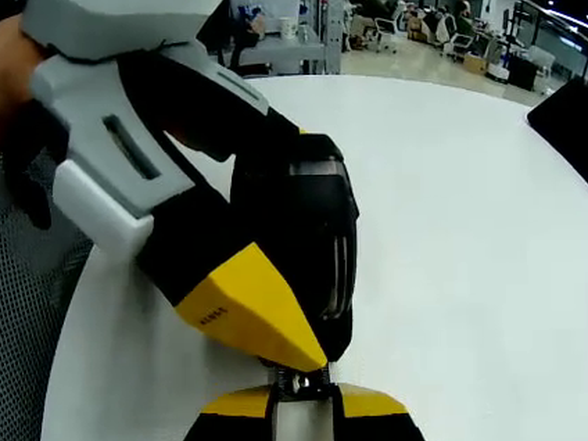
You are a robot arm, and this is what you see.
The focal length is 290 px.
Please report the distance between the lens and pixel [499, 81]. Round it.
320 cm
I'd like to know which is nearer the camera: the small metal blade hook at [298, 384] or pixel [75, 255].
the small metal blade hook at [298, 384]
Is pixel [391, 38] more remote from the camera than pixel [437, 383]? Return a boolean.
true
8 cm: is pixel [461, 243] farther than that from the camera? Return a boolean.
true
Pixel [431, 341] is how far from the camera? Round it.
13 cm
How far away does pixel [445, 115] sit from the point where this was shot? Round it.
33 cm
